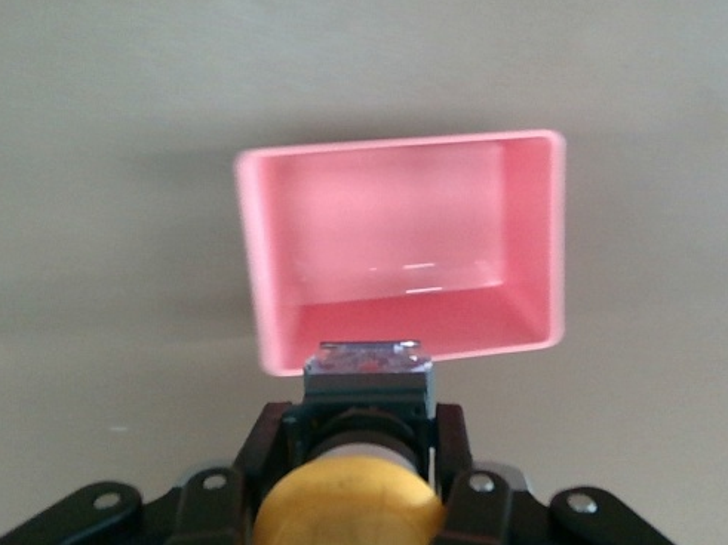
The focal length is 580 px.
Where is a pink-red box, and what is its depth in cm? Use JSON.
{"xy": [401, 251], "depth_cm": 34.2}
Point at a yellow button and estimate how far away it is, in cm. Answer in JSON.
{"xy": [350, 522], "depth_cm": 11.2}
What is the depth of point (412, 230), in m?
0.34
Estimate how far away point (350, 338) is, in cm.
31.4
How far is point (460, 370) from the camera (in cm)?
36.7
